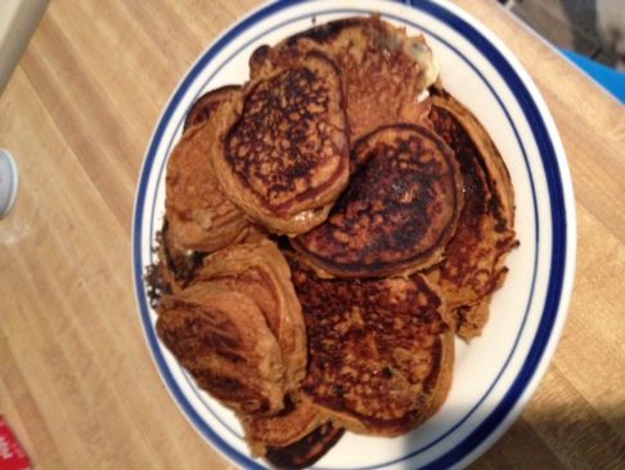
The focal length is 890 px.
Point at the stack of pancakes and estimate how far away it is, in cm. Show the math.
Location: (331, 237)
Edges: (284, 465), (373, 17)
Size in the image = √((373 − 284)² + (465 − 17)²) = 457 px
Real size ≈ 23.2 cm
Depth = focal length × real size / size in the image = 890 × 23.2 / 457 = 45.2 cm
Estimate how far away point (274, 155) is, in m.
0.453
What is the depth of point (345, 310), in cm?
46.1
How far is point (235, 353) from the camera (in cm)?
46.0
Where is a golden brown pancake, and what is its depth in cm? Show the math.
Location: (476, 218)
Edges: (461, 104), (476, 334)
Size in the image = √((476 − 461)² + (334 − 104)²) = 230 px
Real size ≈ 11.1 cm
Depth = focal length × real size / size in the image = 890 × 11.1 / 230 = 43.0 cm
